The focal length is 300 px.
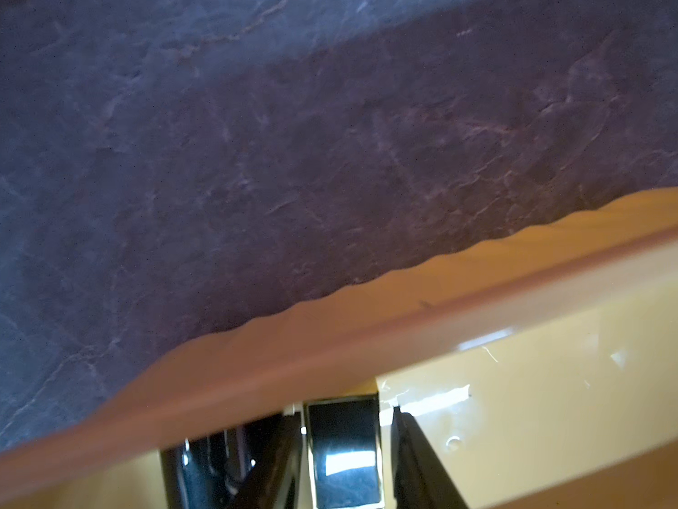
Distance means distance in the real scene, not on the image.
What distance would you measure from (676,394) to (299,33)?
19.1 cm

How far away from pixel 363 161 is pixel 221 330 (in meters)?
0.074

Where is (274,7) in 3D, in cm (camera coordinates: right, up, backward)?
(-1.9, 6.9, -9.2)

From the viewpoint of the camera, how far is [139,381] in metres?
0.111

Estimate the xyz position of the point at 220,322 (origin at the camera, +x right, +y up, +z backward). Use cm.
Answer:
(-4.2, -2.3, -11.0)

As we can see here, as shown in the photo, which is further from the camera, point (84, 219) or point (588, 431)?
point (588, 431)

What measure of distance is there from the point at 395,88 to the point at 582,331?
0.107 m

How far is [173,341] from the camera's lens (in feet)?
0.363

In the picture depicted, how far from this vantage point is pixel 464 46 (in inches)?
3.77

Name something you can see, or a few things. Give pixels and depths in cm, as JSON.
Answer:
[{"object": "square black-and-gold lipstick", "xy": [343, 453], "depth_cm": 9.0}]

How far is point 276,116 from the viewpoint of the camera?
9.8 cm

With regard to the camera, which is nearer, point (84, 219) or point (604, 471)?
point (84, 219)

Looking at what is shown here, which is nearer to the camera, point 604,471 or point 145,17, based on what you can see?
point 145,17

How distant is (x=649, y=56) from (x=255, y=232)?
14.1 cm

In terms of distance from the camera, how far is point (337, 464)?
91mm

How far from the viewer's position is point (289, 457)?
7.8cm

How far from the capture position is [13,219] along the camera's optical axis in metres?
0.101

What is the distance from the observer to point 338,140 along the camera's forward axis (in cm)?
10.0
